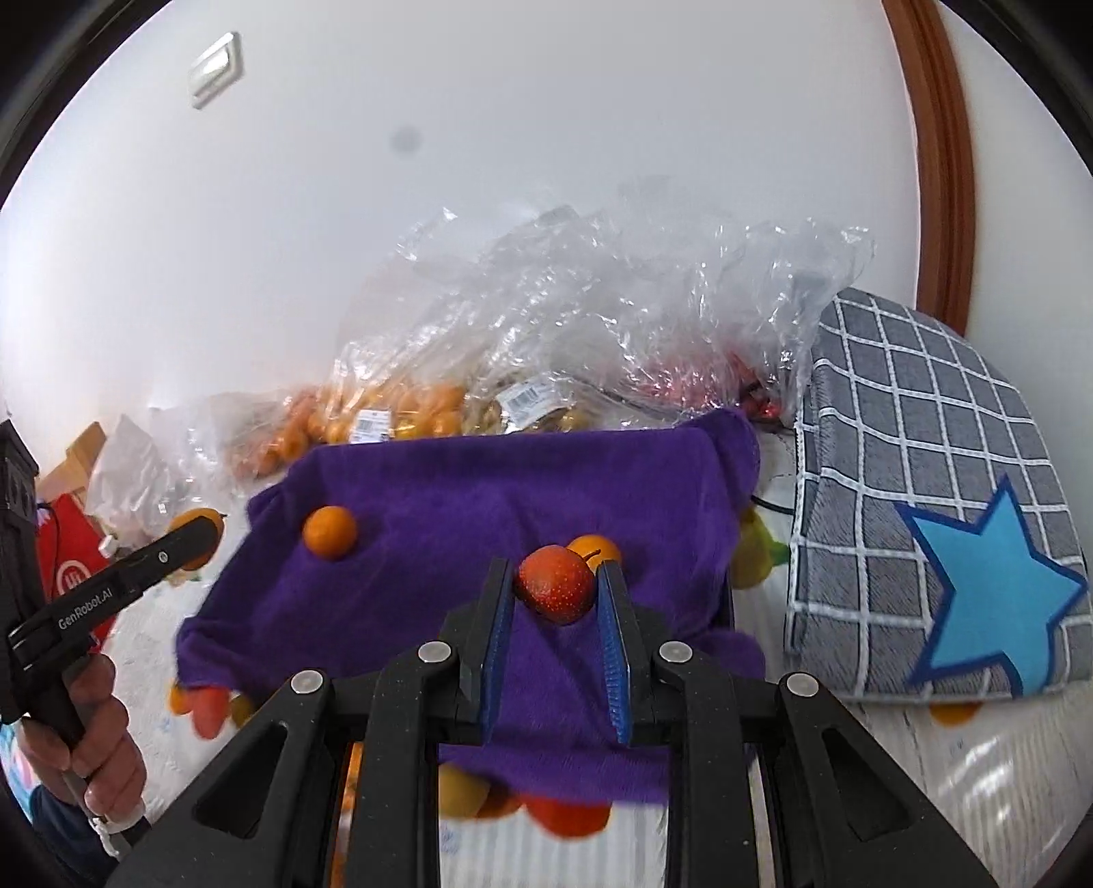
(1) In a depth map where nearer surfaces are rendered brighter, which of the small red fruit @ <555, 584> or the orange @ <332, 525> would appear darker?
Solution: the orange
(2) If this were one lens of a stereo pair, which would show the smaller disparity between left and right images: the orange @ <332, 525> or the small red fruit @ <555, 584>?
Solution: the orange
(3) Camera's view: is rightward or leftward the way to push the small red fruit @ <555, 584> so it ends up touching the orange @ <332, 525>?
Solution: leftward
